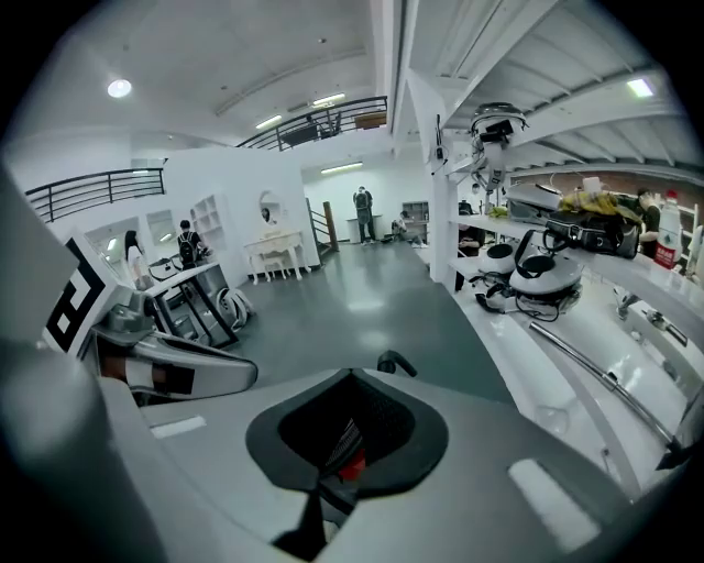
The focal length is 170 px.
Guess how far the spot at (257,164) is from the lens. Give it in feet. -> 7.8
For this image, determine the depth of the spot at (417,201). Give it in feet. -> 15.2
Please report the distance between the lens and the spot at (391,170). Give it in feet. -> 14.4
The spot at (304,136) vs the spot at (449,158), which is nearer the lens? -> spot at (449,158)
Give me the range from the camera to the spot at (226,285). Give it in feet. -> 9.5
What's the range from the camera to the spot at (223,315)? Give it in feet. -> 5.0
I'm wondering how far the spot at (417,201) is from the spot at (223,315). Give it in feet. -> 17.9
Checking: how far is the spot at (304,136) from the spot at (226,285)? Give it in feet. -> 13.9
